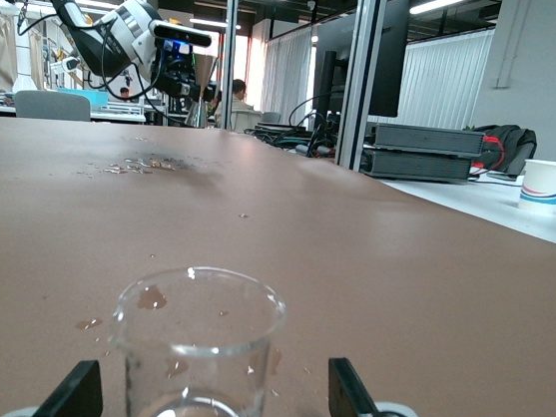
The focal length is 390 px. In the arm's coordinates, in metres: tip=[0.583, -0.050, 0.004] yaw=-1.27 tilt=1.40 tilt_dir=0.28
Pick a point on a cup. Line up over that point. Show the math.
Cup: at (196, 328)
Going straight down, the gripper lands at: (213, 393)
Error right in the picture ≈ -0.012 m
Error up in the picture ≈ 0.049 m
Picture right, in the arm's axes = (cos(yaw), sin(yaw)) = (cos(-1.27), sin(-1.27)) = (0.296, -0.955)
Picture up, in the arm's axes = (-sin(yaw), cos(yaw)) = (0.955, 0.296)
Move = error right × picture right + error up × picture up = -0.012 × (0.296, -0.955) + 0.049 × (0.955, 0.296) = (0.043, 0.026) m
New position = tip + move = (0.583, -0.050) + (0.043, 0.026) = (0.626, -0.024) m
Distance to move = √(0.043² + 0.026²) = 0.050 m
Lined up before moving (within 0.02 m)? 0.050 ≥ 0.02, so no
